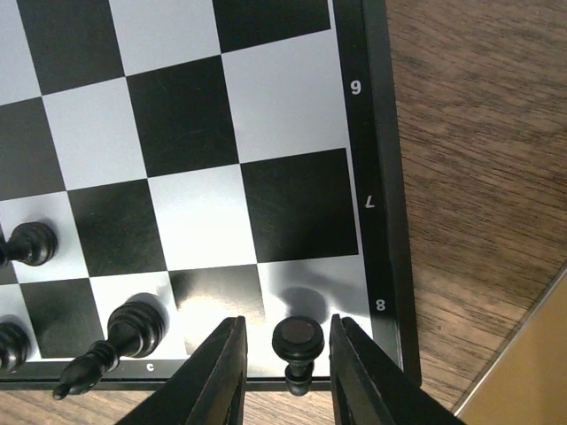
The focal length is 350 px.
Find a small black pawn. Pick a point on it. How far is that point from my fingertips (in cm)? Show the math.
Where the fingertips would meet: at (287, 337), depth: about 9.5 cm
Small black pawn: at (298, 340), depth: about 9.8 cm
Ahead = object depth - fingertip depth = 9.8 - 9.5 = 0.3 cm
Right of the fingertips: about 0.3 cm
Down from the fingertips: about 0.2 cm
Distance = sqrt(ahead^2 + right^2 + down^2) = sqrt(0.3^2 + 0.3^2 + 0.2^2) = 0.5 cm
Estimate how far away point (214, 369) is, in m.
0.06
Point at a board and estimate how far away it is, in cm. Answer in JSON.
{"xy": [204, 146], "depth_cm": 10.5}
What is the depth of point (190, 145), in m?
0.11
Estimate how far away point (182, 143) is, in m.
0.11
